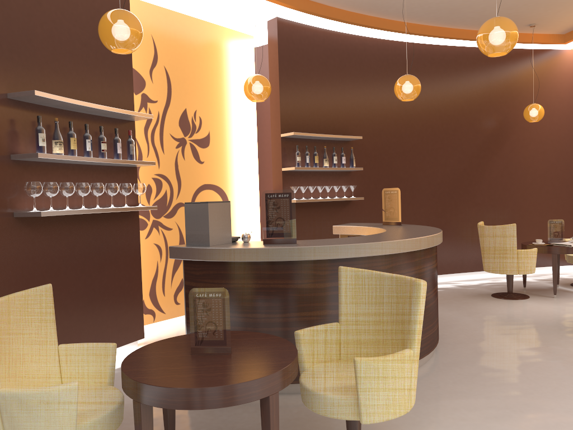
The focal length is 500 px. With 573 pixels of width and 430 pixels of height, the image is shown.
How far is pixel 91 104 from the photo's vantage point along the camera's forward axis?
407cm

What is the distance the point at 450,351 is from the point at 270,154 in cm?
421

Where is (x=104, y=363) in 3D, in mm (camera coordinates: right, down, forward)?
(-1004, 819, 2745)

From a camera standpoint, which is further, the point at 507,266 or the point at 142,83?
the point at 507,266

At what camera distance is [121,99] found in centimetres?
470

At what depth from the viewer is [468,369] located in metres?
4.05

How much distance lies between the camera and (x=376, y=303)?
2977 mm

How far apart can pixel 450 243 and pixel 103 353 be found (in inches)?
256

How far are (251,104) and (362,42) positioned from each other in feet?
6.26

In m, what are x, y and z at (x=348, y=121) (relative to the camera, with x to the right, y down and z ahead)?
(0.90, -1.36, 7.26)

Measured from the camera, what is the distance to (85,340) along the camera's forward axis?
430cm

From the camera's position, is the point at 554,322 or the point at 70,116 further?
the point at 554,322

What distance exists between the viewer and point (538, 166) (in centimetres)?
844

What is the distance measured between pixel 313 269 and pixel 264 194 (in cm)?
69

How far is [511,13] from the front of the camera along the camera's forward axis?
7.21m

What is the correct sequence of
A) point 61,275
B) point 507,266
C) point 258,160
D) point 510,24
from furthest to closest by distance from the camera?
point 258,160 > point 507,266 > point 61,275 > point 510,24

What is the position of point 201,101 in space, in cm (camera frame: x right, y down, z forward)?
(-111, -148, 647)

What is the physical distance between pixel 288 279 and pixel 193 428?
116 centimetres

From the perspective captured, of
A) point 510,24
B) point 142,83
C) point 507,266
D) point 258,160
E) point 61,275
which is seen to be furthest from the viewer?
point 258,160

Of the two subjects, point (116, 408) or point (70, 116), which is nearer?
point (116, 408)

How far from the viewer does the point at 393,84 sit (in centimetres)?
765

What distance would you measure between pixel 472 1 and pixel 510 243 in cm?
328

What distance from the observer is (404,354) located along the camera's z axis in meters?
2.44
